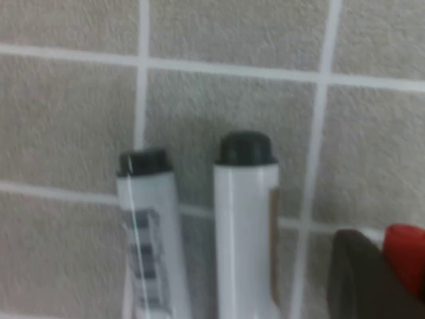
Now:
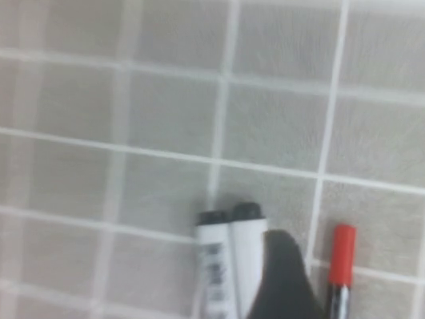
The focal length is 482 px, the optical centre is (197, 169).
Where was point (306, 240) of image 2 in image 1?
[301, 189]
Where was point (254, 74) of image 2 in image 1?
out of view
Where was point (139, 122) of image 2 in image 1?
out of view
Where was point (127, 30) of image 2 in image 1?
out of view
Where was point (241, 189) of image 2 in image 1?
[188, 109]
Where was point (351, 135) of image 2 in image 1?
[379, 0]
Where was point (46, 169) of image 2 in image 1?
out of view
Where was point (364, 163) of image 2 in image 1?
[401, 51]
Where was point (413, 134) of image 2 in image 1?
out of view
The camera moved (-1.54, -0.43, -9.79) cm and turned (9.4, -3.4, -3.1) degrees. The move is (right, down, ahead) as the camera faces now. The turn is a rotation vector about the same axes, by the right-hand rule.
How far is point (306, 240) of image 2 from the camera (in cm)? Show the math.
Match in image 1: (301, 189)
Lens distortion: small
Corrected for the turn = (301, 189) rotated by (-9.4, 3.4, 3.1) degrees = (331, 277)
Shift in y = 277 − 240 = 37 px
Pixels from centre = 277 − 169 = 108 px
Depth = (focal length × move down − pixels from centre × move ahead) / shift = (482 × (-0.43) − 108 × (-9.79)) / 37 = (-207.26 − (-1057.32)) / 37 = 850.06 / 37 = 23.0 cm
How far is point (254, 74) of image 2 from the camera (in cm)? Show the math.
Match in image 1: out of view, so can't triangulate
Depth ≈ 23.3 cm
